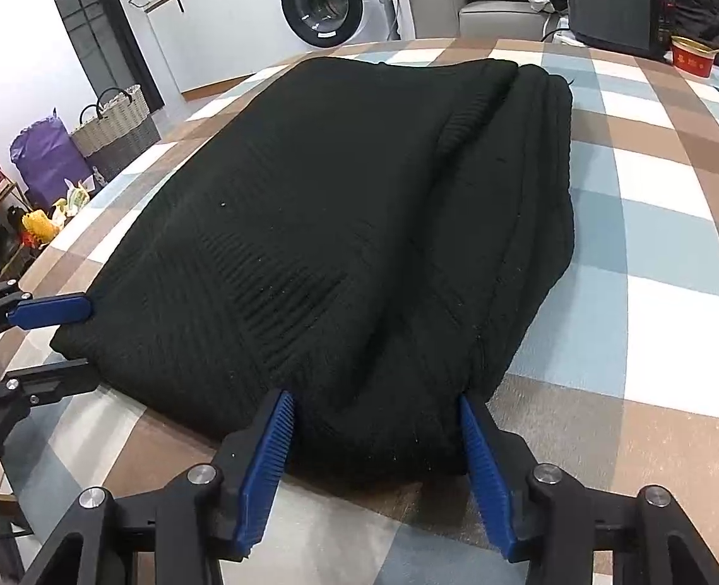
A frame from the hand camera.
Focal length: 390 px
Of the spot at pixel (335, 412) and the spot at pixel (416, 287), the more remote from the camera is the spot at pixel (416, 287).
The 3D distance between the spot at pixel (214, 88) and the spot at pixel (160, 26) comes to 678 mm.
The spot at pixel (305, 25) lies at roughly 1592 mm from the camera.
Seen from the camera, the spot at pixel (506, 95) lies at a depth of 214 mm.
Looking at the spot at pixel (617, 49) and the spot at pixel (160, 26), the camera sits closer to the spot at pixel (617, 49).
